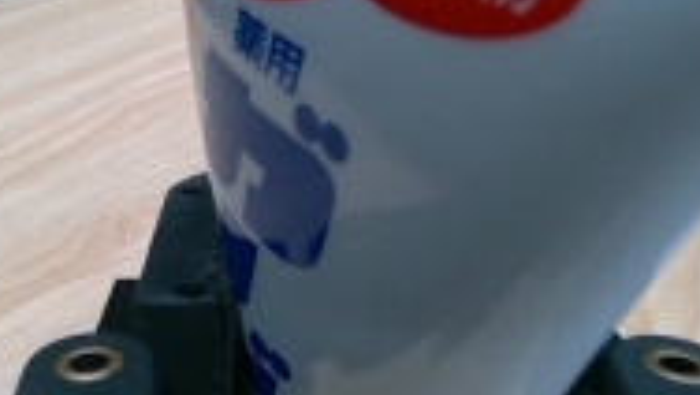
Estimate depth: the tube near (x=474, y=117).
5.2 cm.
Estimate the camera's range to the surface at (x=68, y=61).
38.8 cm.
Compared with the surface at (x=690, y=329), is the surface at (x=482, y=258) farther from the camera? True or false?
False.
How much farther off is the surface at (x=690, y=363) than the surface at (x=634, y=177)?
2.7 cm.
How far is the surface at (x=530, y=348) from where the picture was taken?
6.6 cm.
Depth estimate for the surface at (x=530, y=307), please.
6.2 cm.
how far is it the surface at (x=530, y=348) to the tube near (x=474, y=117)
2.3 cm.
